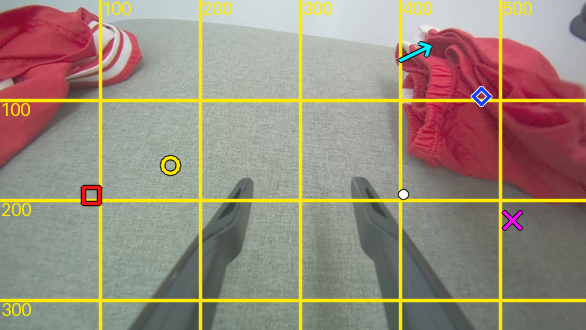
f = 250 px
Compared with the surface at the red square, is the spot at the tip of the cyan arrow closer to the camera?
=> No
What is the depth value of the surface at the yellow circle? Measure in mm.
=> 167
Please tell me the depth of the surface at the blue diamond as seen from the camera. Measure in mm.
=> 151
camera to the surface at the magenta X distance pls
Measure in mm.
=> 161
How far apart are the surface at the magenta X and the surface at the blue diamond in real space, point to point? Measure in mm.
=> 91
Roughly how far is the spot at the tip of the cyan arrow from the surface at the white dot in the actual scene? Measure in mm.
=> 121
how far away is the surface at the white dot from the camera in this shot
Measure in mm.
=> 166
